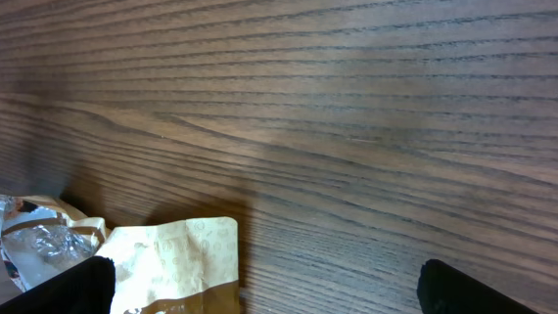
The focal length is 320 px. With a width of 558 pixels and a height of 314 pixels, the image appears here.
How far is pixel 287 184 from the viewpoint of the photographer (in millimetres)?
182

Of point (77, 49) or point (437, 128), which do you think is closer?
point (437, 128)

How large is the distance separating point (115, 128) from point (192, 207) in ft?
0.25

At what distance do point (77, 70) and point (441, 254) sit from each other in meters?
0.25

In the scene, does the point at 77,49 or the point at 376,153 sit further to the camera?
the point at 77,49

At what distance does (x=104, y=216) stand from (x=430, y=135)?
0.732 ft

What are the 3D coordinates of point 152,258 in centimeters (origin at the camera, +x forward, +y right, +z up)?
(19.1, -7.8, -6.2)

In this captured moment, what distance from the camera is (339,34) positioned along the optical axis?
158 millimetres

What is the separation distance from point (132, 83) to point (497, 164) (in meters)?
0.21

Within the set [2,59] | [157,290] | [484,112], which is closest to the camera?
[484,112]

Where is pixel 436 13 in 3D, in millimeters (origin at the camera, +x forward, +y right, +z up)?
(144, 70, 65)

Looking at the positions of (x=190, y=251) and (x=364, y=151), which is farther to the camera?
(x=190, y=251)

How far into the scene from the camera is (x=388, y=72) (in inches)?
6.09

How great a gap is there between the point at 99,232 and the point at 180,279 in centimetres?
7.0

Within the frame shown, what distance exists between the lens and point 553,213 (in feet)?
0.48

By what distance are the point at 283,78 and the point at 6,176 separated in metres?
0.25

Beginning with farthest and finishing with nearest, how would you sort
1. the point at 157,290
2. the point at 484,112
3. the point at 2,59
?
the point at 2,59 > the point at 157,290 > the point at 484,112

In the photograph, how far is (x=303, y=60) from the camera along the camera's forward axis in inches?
6.50

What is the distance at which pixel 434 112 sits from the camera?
0.500 ft

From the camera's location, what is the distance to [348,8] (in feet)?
0.51

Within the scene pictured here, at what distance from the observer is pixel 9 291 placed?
28.8 centimetres

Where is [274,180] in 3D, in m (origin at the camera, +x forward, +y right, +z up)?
(0.184, -0.003, -0.014)

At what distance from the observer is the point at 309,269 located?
0.620 ft
